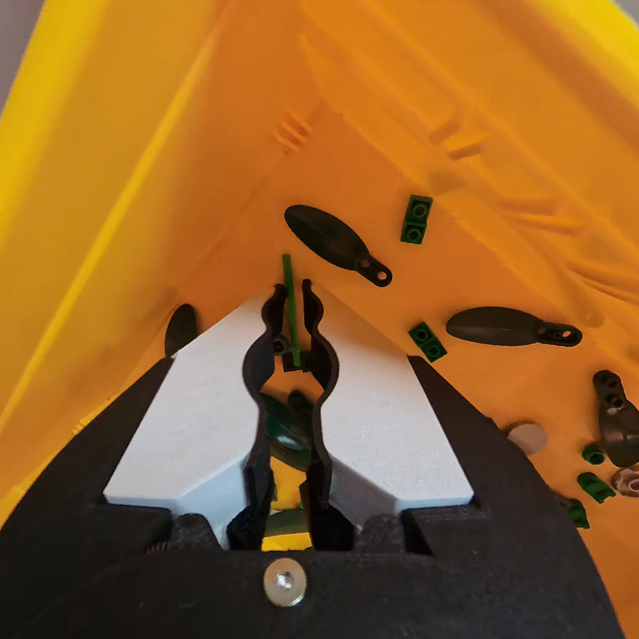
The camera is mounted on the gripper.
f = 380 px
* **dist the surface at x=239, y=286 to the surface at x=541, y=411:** 14 cm
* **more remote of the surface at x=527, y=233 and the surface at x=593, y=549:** The surface at x=593, y=549
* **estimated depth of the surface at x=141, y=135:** 6 cm
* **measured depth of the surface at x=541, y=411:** 16 cm
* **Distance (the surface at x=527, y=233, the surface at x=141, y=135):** 9 cm
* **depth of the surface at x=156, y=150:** 7 cm
